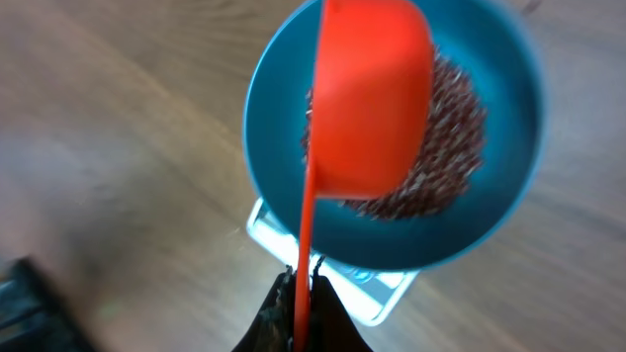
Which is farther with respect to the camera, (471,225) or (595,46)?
(595,46)

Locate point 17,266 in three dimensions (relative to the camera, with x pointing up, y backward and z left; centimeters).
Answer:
(-14.1, -49.5, 46.2)

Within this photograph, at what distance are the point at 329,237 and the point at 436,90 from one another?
0.389ft

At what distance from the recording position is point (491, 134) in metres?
0.196

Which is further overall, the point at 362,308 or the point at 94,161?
the point at 94,161

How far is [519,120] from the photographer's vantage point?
167mm

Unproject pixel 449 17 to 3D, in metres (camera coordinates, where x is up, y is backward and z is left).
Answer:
(0.090, -0.181, -0.078)

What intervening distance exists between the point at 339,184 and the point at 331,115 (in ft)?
0.058

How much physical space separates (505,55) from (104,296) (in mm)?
521

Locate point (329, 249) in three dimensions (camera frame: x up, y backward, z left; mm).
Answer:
(-45, -198, -10)

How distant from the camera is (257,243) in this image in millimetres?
331

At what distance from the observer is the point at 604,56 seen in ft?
0.709

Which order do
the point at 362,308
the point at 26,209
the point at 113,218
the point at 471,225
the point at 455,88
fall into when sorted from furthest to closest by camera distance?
the point at 26,209, the point at 113,218, the point at 362,308, the point at 455,88, the point at 471,225

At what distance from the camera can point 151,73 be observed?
14.97 inches

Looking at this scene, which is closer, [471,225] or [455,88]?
[471,225]

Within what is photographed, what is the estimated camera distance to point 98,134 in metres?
0.423

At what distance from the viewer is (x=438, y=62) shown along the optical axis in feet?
0.684

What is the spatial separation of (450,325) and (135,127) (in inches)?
15.82

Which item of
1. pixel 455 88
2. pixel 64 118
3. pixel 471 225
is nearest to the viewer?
pixel 471 225

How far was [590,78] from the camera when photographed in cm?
21.9

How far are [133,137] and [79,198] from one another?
0.455 feet

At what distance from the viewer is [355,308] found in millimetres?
277

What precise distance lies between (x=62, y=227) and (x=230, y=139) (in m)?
0.328
